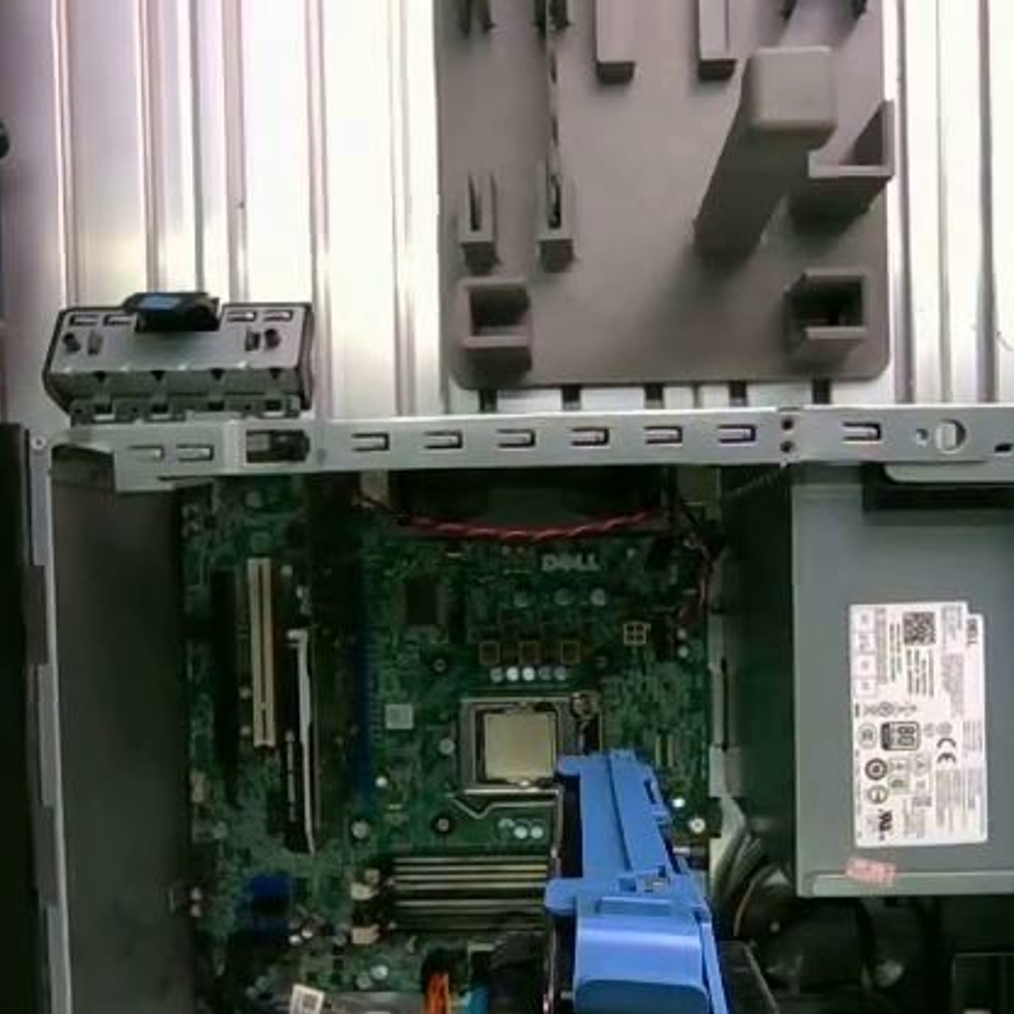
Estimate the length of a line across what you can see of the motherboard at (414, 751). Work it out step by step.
Actual size ~ 24.1 cm
Opposite edges: (190, 758), (709, 743)
Size in the image = sqrt((709 - 190)**2 + (758 - 743)**2) = 519 px
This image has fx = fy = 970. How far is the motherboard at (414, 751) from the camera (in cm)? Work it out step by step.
Distance from the camera = focal length * actual size / size in the image = 970 * 24.1 / 519 = 45.0 cm
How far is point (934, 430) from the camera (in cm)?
28.8
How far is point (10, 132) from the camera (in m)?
0.459
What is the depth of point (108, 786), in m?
0.346
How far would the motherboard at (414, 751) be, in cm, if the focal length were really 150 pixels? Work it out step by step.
Distance from the camera = focal length * actual size / size in the image = 150 * 24.1 / 519 = 7.0 cm
